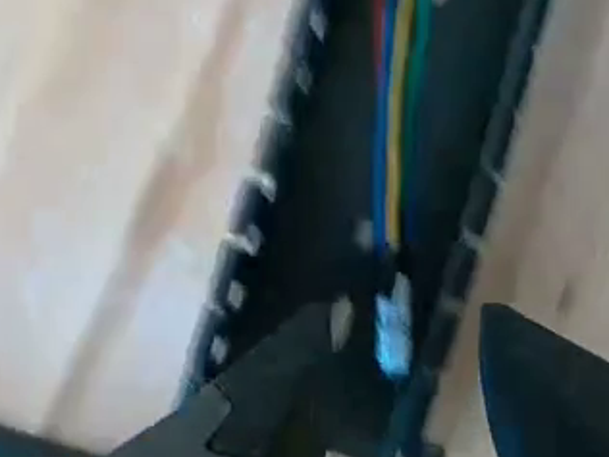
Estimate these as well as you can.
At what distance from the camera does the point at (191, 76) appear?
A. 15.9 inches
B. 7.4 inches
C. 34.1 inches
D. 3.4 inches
B.
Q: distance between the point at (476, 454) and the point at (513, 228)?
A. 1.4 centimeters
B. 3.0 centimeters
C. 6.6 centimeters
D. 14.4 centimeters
C.
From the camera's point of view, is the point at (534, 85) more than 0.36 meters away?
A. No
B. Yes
A.
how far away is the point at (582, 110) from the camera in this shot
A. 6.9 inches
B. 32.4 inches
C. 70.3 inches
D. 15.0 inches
A.
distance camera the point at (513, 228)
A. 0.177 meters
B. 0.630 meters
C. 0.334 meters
A.
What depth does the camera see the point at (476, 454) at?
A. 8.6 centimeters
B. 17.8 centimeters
B.
